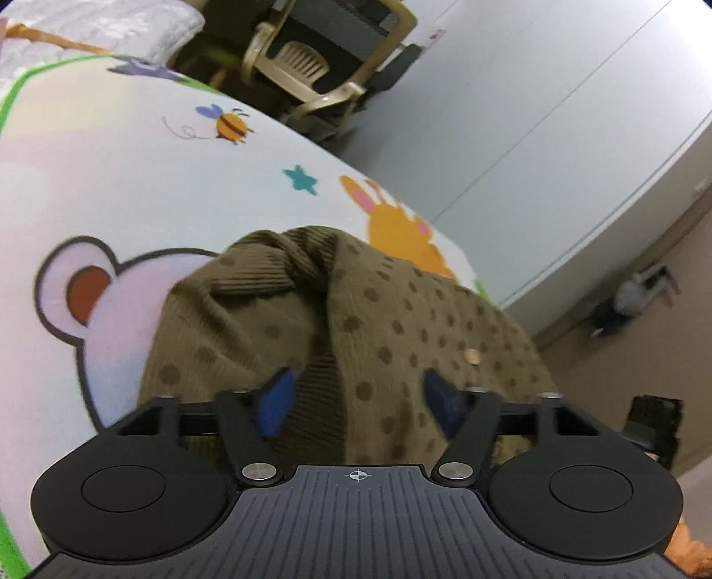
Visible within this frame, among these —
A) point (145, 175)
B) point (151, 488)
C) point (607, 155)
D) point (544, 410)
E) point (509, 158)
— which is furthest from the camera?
point (509, 158)

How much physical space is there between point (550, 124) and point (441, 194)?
17.93 inches

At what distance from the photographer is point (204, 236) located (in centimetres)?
21.8

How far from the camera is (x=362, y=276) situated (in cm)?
18.8

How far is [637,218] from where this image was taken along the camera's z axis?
0.695 metres

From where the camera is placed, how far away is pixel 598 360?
1.071 m

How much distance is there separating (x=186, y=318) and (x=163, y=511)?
130 mm

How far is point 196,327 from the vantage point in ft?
0.532

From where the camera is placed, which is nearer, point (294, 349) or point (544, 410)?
point (544, 410)

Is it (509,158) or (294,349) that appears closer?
(294,349)

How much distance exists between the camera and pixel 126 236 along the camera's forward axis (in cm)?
17.2

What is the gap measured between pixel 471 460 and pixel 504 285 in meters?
0.912

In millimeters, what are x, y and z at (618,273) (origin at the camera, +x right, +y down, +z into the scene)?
(1046, -85, 1033)

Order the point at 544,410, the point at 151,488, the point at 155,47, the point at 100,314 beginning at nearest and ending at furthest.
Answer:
the point at 151,488 < the point at 544,410 < the point at 100,314 < the point at 155,47

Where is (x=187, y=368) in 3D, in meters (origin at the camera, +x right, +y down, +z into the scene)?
(-0.080, 0.034, 0.141)

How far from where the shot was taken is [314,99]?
100.1 cm

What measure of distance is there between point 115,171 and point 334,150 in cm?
159.7

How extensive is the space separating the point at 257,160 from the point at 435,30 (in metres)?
1.523

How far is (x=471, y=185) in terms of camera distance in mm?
1005

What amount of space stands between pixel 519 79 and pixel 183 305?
4.039 ft

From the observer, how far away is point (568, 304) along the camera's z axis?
110.8 cm

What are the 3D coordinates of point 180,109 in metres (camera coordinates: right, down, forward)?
(-0.183, -0.192, 0.273)
